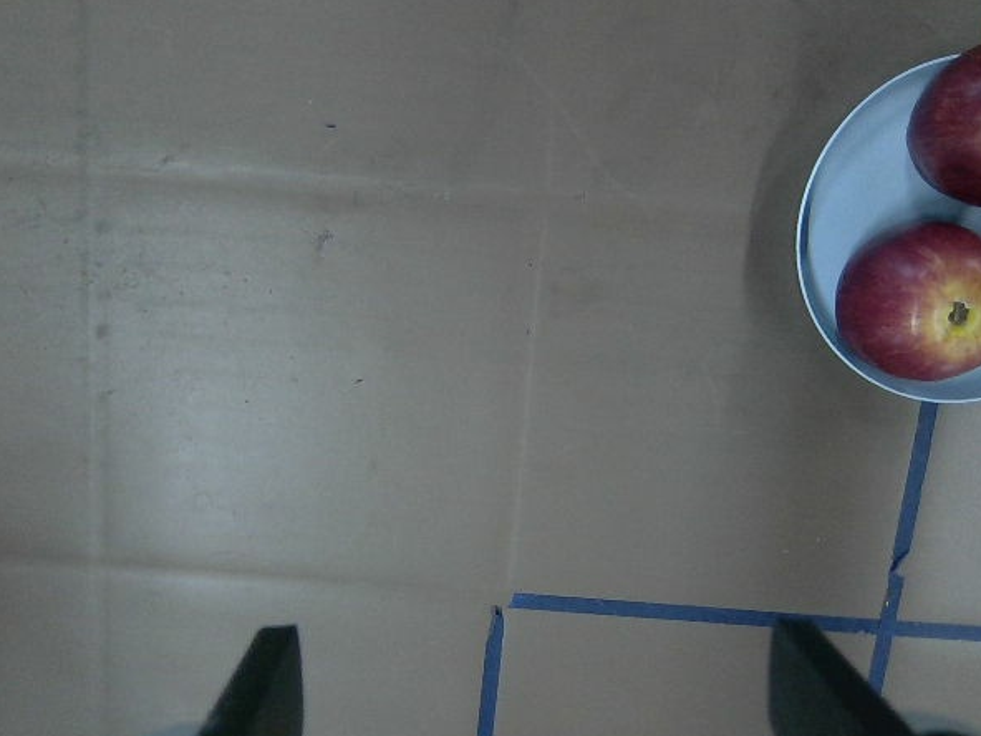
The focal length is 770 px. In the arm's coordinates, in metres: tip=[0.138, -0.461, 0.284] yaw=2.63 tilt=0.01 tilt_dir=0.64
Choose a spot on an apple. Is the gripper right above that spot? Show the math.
Apple: pixel (918, 297)
Going straight down, the gripper lands at: (500, 409)
Gap right in the image ≈ 0.197 m
Gap up in the image ≈ 0.061 m
Image right, in the arm's axes = (cos(yaw), sin(yaw)) = (cos(2.63), sin(2.63)) = (-0.872, 0.490)
Image up, in the arm's axes = (-sin(yaw), cos(yaw)) = (-0.490, -0.872)
Move = gap right × image right + gap up × image up = 0.197 × (-0.872, 0.490) + 0.061 × (-0.490, -0.872) = (-0.202, 0.043) m
Target = tip + move = (0.138, -0.461) + (-0.202, 0.043) = (-0.064, -0.418) m
Length of the move = √((-0.202)² + 0.043²) = 0.207 m
Lined up (within 0.02 m)? 0.207 ≥ 0.02, so no
